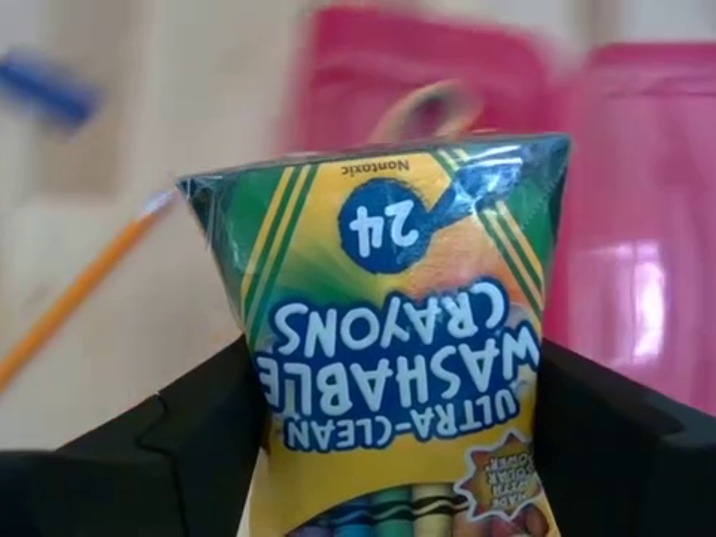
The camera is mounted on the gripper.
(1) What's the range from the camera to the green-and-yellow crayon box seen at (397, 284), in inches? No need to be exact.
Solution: ~3 inches
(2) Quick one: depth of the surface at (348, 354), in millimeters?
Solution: ~83 millimeters
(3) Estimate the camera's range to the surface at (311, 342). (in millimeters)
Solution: ~83 millimeters
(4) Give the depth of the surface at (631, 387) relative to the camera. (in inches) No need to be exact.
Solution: ~3 inches
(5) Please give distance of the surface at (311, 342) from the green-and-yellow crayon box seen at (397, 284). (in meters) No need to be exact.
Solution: ~0.02 meters
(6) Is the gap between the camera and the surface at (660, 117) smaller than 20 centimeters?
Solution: no
